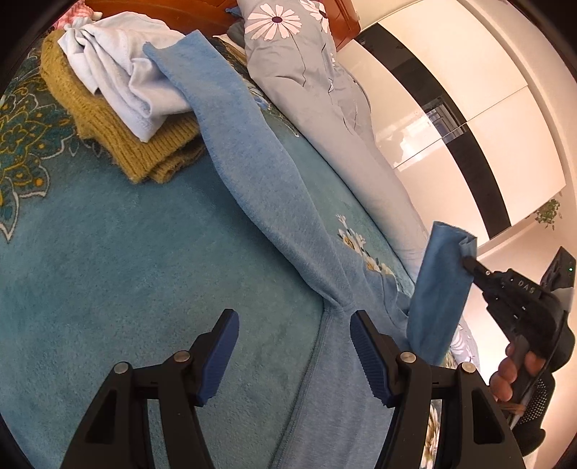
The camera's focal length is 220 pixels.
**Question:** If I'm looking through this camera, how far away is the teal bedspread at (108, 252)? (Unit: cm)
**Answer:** 10.1 cm

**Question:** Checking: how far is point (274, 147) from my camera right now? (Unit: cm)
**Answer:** 20.6 cm

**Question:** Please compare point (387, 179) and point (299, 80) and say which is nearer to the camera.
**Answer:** point (299, 80)

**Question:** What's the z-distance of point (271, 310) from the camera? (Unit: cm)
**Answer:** 18.0 cm

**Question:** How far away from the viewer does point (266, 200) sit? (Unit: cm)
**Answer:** 18.8 cm

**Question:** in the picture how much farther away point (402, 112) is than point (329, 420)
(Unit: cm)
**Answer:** 111.8 cm

